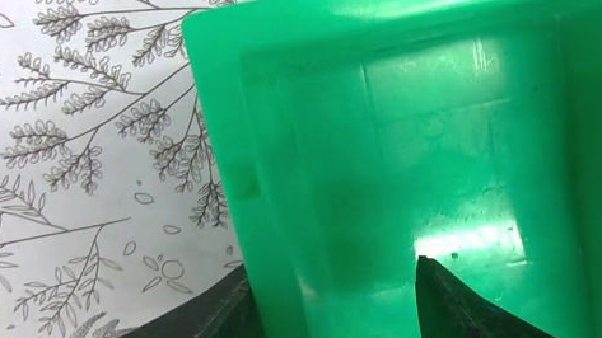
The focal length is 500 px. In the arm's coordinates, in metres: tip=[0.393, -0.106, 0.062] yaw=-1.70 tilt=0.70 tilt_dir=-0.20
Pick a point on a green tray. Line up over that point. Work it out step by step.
Green tray: pixel (536, 118)
Going straight down, the gripper lands at: (340, 239)
Gap right in the image ≈ 0.071 m
Gap up in the image ≈ 0.045 m
Image right, in the arm's axes = (cos(yaw), sin(yaw)) = (cos(-1.70), sin(-1.70)) = (-0.129, -0.992)
Image up, in the arm's axes = (-sin(yaw), cos(yaw)) = (0.992, -0.129)
Move = gap right × image right + gap up × image up = 0.071 × (-0.129, -0.992) + 0.045 × (0.992, -0.129) = (0.035, -0.076) m
Target = tip + move = (0.393, -0.106) + (0.035, -0.076) = (0.428, -0.182) m
Length of the move = √(0.035² + (-0.076)²) = 0.084 m
Lined up to begin with (within 0.02 m)? 0.084 ≥ 0.02, so no
